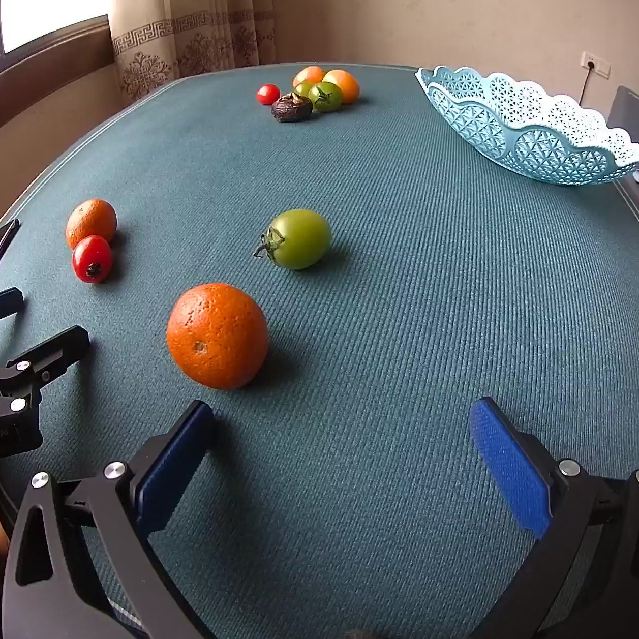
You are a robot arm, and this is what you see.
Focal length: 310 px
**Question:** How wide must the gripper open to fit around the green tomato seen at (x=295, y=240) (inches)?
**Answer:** about 1.1 inches

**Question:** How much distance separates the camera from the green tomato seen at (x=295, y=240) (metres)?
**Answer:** about 0.131 metres

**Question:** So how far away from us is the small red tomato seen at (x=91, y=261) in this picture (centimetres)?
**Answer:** about 13.5 centimetres

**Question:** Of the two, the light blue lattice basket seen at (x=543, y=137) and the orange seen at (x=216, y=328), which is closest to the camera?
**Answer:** the orange

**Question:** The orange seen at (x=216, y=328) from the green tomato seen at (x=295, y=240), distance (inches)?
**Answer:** about 2.1 inches

